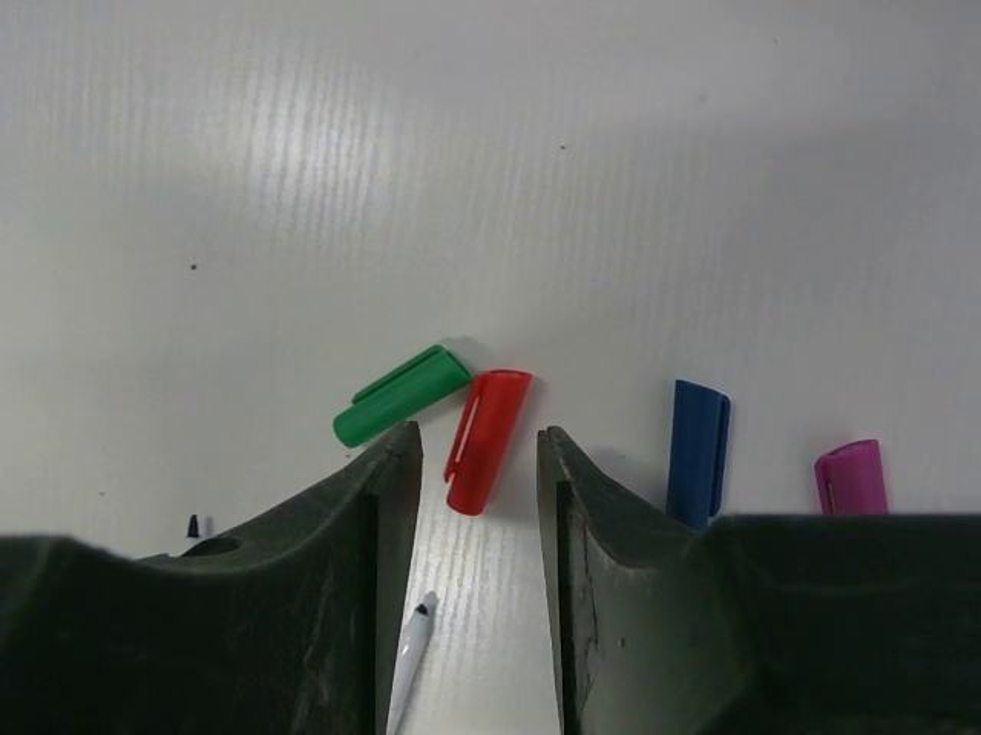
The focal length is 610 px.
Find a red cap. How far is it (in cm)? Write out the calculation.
Location: (498, 391)
Endpoints: (457, 508), (505, 371)
Span in the image = sqrt((505 - 457)**2 + (508 - 371)**2) = 145 px
Physical span ~ 4.0 cm
Distance = focal length * physical span / span in the image = 610 * 4.0 / 145 = 16.8 cm
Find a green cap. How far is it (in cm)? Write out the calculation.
Location: (434, 374)
Endpoints: (335, 429), (458, 360)
Span in the image = sqrt((458 - 335)**2 + (429 - 360)**2) = 141 px
Physical span ~ 4.1 cm
Distance = focal length * physical span / span in the image = 610 * 4.1 / 141 = 17.7 cm
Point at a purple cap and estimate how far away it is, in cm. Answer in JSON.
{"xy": [849, 470], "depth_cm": 14.4}
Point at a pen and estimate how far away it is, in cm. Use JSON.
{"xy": [417, 631], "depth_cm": 17.4}
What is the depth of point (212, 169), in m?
0.184
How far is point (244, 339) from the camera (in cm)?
18.4
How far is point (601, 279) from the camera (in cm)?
16.3
